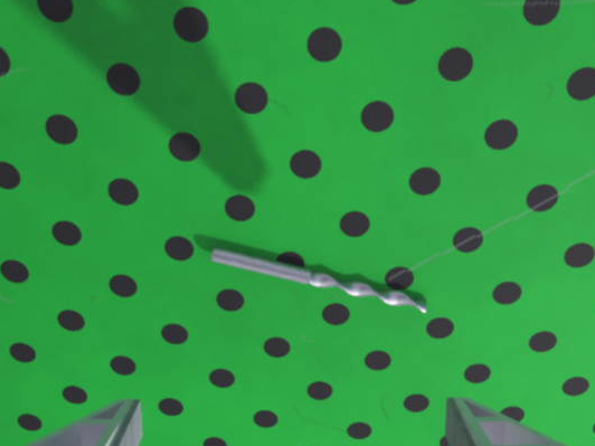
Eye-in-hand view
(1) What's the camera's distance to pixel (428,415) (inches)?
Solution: Approximately 8.9 in
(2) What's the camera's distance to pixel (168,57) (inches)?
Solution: Approximately 6.5 in
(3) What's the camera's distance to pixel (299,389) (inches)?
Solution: Approximately 8.8 in
